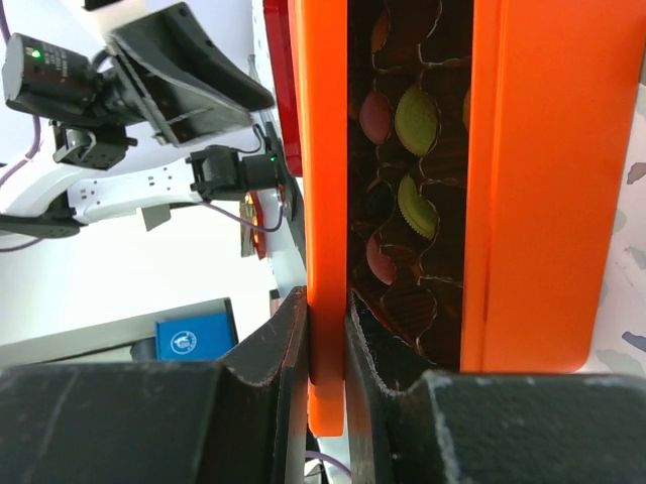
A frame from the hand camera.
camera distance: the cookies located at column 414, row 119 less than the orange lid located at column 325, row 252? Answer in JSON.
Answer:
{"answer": false}
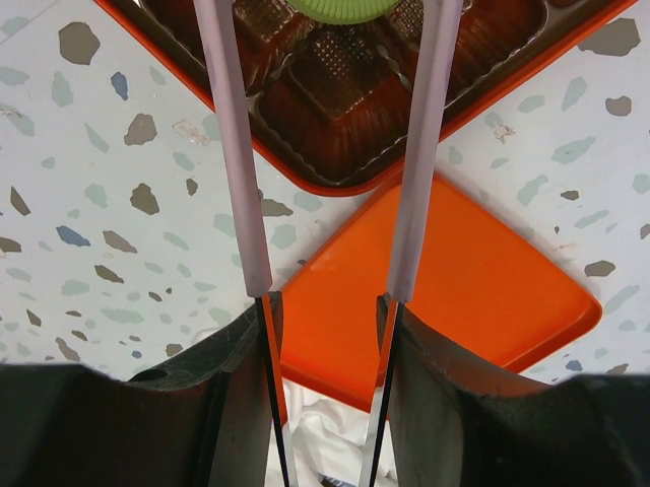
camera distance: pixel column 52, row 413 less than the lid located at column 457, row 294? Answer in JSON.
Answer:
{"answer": true}
